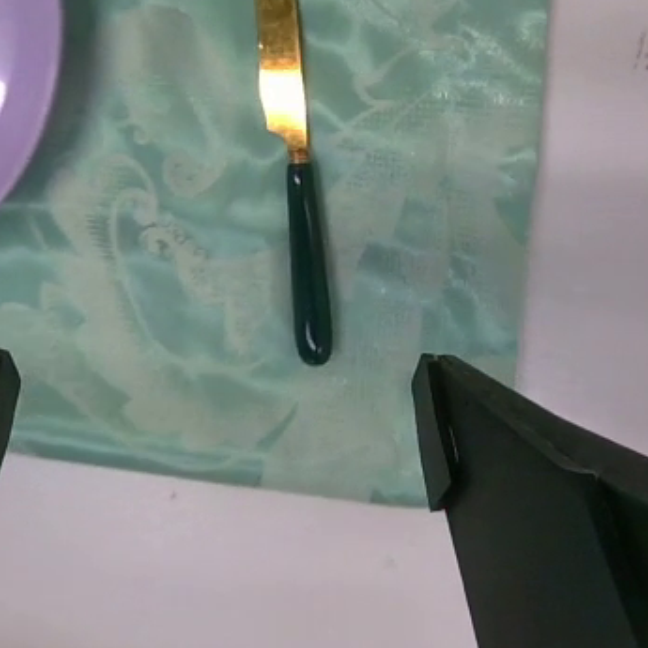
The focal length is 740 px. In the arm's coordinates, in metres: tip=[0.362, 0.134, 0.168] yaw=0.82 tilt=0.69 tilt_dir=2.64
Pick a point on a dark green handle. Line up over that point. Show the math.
Dark green handle: at (308, 260)
Going straight down, the gripper lands at: (304, 249)
Error right in the picture ~ 0.002 m
Error up in the picture ~ -0.004 m
Picture right, in the arm's axes = (cos(yaw), sin(yaw)) = (cos(0.82), sin(0.82)) = (0.682, 0.731)
Picture up, in the arm's axes = (-sin(yaw), cos(yaw)) = (-0.731, 0.682)
Move = error right * picture right + error up * picture up = 0.002 * (0.682, 0.731) + (-0.004) * (-0.731, 0.682) = (0.004, -0.001) m
New position = tip + move = (0.362, 0.134) + (0.004, -0.001) = (0.366, 0.133) m
Distance to move = sqrt(0.004**2 + (-0.001)**2) = 0.004 m
Lined up before moving (within 0.02 m)? 0.004 < 0.02, so yes
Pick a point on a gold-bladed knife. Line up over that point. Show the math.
Gold-bladed knife: at (280, 81)
Going straight down, the gripper lands at: (304, 249)
Error right in the picture ~ -0.010 m
Error up in the picture ~ 0.063 m
Picture right, in the arm's axes = (cos(yaw), sin(yaw)) = (cos(0.82), sin(0.82)) = (0.682, 0.731)
Picture up, in the arm's axes = (-sin(yaw), cos(yaw)) = (-0.731, 0.682)
Move = error right * picture right + error up * picture up = -0.010 * (0.682, 0.731) + 0.063 * (-0.731, 0.682) = (-0.053, 0.036) m
New position = tip + move = (0.362, 0.134) + (-0.053, 0.036) = (0.309, 0.170) m
Distance to move = sqrt((-0.053)**2 + 0.036**2) = 0.064 m
Lined up before moving (within 0.02 m)? 0.064 >= 0.02, so no
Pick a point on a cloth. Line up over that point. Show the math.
Cloth: at (130, 278)
Going straight down, the gripper lands at: (304, 249)
Error right in the picture ~ -0.073 m
Error up in the picture ~ -0.016 m
Picture right, in the arm's axes = (cos(yaw), sin(yaw)) = (cos(0.82), sin(0.82)) = (0.682, 0.731)
Picture up, in the arm's axes = (-sin(yaw), cos(yaw)) = (-0.731, 0.682)
Move = error right * picture right + error up * picture up = -0.073 * (0.682, 0.731) + (-0.016) * (-0.731, 0.682) = (-0.038, -0.064) m
New position = tip + move = (0.362, 0.134) + (-0.038, -0.064) = (0.324, 0.070) m
Distance to move = sqrt((-0.038)**2 + (-0.064)**2) = 0.074 m
Lined up before moving (within 0.02 m)? 0.074 >= 0.02, so no
